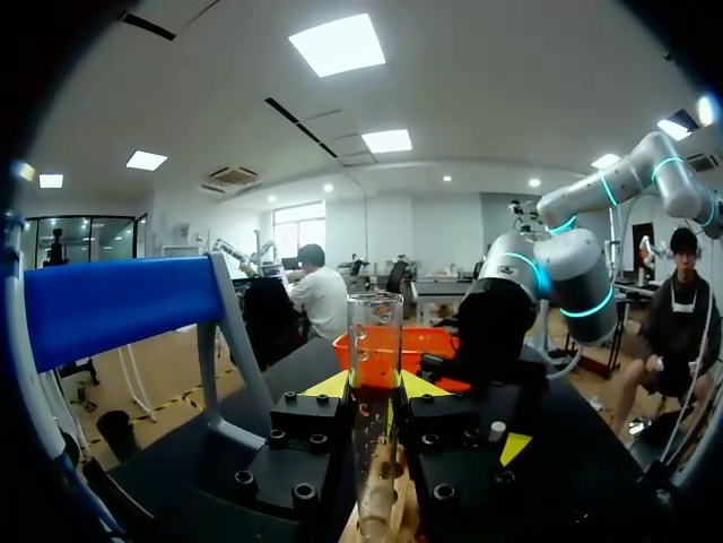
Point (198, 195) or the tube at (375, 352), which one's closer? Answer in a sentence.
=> Of the tube at (375, 352) and point (198, 195), the lower depth value goes to the tube at (375, 352).
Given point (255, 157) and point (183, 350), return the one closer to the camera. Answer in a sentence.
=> Checking point (255, 157) against point (183, 350), the one with less depth is point (183, 350).
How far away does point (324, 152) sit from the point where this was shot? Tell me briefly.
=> Point (324, 152) has a depth from the camera of 3.09 metres.
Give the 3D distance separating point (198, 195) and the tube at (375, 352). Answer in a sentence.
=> The straight-line distance between point (198, 195) and the tube at (375, 352) is 5.43 metres.
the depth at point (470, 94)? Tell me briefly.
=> Measured from the camera, point (470, 94) is 1.66 metres away.
